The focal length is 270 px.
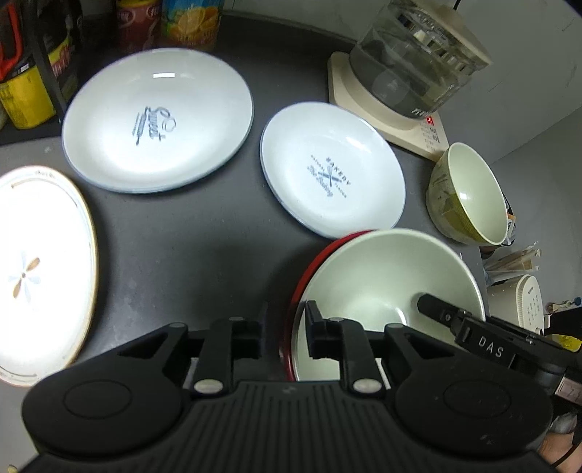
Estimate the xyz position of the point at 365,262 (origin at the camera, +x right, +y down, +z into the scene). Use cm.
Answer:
(5.7, 1.4, 19.8)

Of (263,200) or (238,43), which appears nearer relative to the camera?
(263,200)

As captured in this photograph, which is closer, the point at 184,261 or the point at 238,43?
the point at 184,261

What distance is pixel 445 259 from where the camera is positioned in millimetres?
177

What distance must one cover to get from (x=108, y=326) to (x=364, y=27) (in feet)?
1.717

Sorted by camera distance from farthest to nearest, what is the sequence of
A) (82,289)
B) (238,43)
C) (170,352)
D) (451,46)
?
(238,43)
(451,46)
(82,289)
(170,352)

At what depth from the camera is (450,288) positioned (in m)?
0.183

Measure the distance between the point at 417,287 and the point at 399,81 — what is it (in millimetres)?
239

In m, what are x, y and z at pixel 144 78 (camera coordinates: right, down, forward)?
(-0.168, -0.193, 0.238)

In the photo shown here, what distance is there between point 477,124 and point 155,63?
2.493ft

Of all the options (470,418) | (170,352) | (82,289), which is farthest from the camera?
(82,289)

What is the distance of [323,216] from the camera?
27.6 cm

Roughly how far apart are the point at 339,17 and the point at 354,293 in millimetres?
406

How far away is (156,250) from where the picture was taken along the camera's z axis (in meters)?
0.218

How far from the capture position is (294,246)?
0.263 m

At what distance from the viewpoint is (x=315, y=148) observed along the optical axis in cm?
29.7

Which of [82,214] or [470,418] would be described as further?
[82,214]

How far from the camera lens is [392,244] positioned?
7.39 inches

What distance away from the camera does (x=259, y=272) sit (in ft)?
0.801

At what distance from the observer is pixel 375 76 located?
0.276 metres

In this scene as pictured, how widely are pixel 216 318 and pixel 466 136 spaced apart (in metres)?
0.796

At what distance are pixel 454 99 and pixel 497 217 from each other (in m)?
0.346

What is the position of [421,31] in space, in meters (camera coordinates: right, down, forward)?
(0.140, -0.225, 0.194)
